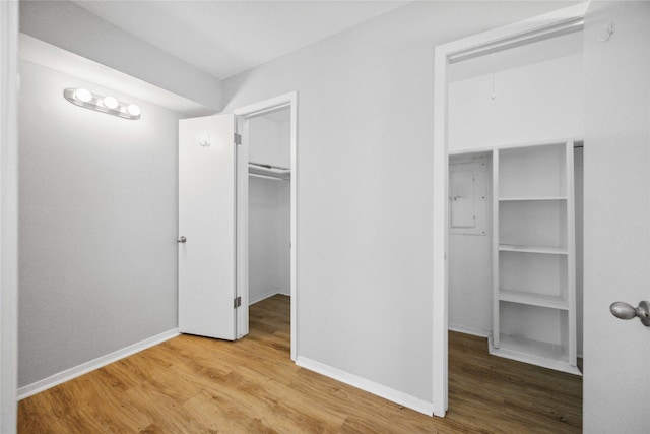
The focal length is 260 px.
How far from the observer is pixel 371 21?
5.92 feet

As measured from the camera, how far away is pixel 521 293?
239 cm

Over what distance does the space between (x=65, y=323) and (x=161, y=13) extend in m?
2.32

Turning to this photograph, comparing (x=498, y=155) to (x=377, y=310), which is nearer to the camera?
(x=377, y=310)

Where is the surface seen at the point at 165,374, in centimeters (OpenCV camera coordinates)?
(-120, 118, 195)

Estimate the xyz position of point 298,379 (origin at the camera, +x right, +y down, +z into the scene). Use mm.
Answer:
(-196, 1185, 1899)

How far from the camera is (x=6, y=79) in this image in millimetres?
774

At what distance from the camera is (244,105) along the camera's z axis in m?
2.48

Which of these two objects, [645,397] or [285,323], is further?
[285,323]

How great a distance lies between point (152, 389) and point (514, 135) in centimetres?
360

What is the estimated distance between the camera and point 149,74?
6.89 feet

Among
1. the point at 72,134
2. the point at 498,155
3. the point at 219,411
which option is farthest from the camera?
the point at 498,155

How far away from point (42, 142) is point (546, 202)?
401cm

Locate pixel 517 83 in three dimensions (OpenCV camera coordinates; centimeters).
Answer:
(180, -125, 244)

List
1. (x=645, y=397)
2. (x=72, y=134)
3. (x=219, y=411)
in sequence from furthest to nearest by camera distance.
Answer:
(x=72, y=134) → (x=219, y=411) → (x=645, y=397)

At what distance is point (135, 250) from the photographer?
232 cm

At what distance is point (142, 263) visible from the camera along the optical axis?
238 cm

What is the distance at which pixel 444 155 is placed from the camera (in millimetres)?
1531

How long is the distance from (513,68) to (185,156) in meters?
3.27

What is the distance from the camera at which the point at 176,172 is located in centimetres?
264

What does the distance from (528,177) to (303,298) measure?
2.32 meters

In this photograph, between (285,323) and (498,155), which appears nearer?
(498,155)

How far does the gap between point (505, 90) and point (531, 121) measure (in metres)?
0.39
